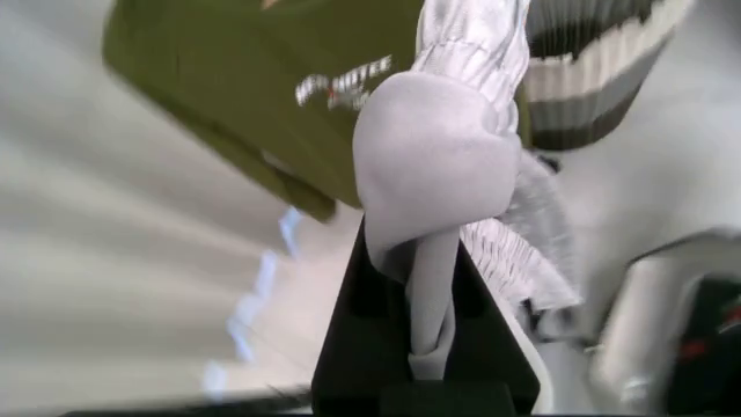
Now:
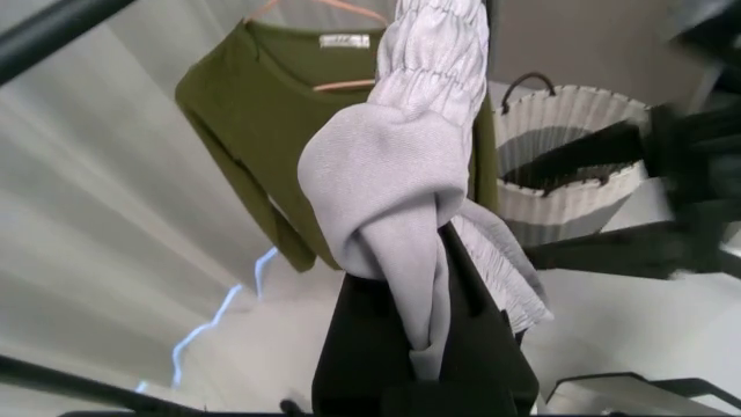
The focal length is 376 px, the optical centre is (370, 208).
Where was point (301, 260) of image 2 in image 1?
[321, 209]
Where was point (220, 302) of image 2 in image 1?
[257, 272]
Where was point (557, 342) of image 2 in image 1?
[614, 218]
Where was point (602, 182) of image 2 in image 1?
[642, 18]
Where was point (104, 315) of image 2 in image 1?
[154, 319]
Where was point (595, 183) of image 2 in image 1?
[634, 23]
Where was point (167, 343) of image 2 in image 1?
[220, 321]
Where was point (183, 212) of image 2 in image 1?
[189, 198]
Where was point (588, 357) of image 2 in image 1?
[652, 224]
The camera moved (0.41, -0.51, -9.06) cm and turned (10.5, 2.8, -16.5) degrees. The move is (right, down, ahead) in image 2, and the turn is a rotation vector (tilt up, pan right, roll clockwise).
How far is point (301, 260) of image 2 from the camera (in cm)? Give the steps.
In image 1: (321, 209)
Lens distortion: small
Corrected for the turn = (321, 209) rotated by (-10.5, -2.8, 16.5) degrees = (293, 261)
Parallax in x = 293 - 301 = -8 px, too small to triangulate
Depth ≈ 85.2 cm
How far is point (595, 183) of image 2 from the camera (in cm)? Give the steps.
In image 1: (634, 23)
Lens distortion: small
Corrected for the turn = (634, 23) rotated by (-10.5, -2.8, 16.5) degrees = (624, 177)
Parallax in x = 624 - 595 = 29 px
Pixels from centre = 624 - 370 = 254 px
Depth = (focal length × move right - pixels from centre × move ahead) / parallax = (376 × 0.41 - 254 × (-9.06)) / 29 = (154.16 - (-2301.24)) / 29 = 2455.4 / 29 = 84.7 cm
